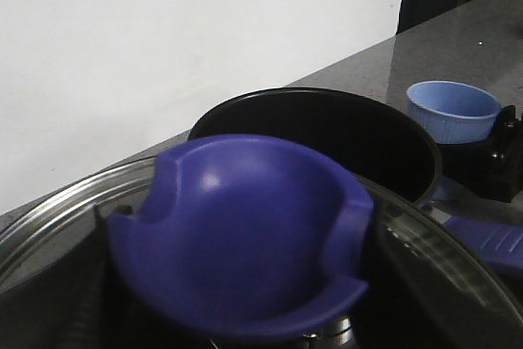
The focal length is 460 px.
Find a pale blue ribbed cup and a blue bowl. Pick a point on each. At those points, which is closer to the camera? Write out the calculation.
Pale blue ribbed cup: at (455, 118), depth ≈ 44.0 cm
Blue bowl: at (240, 247), depth ≈ 10.5 cm
Compare the depths: 10.5 < 44.0
Answer: blue bowl
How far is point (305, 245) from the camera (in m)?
0.103
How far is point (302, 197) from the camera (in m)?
0.112
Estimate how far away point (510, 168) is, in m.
0.404
